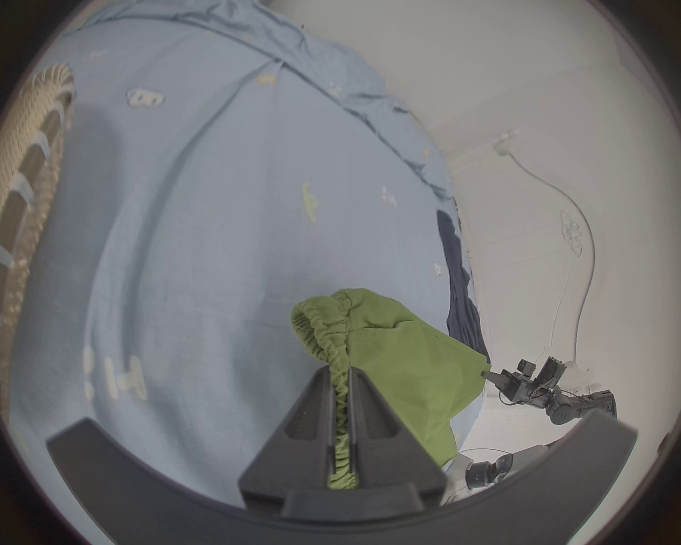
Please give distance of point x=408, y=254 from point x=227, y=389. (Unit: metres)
0.330
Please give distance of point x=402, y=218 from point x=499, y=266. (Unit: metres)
0.747
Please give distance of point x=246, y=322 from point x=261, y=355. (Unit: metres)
0.028
